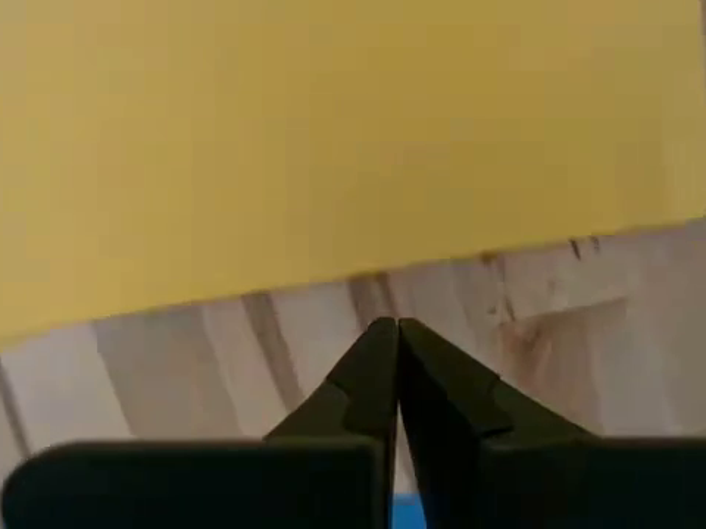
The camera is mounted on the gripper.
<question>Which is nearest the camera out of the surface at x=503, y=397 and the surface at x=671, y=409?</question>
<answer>the surface at x=503, y=397</answer>
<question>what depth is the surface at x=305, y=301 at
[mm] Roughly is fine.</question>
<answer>roughly 150mm</answer>
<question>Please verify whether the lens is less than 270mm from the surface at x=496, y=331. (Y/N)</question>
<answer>Y</answer>
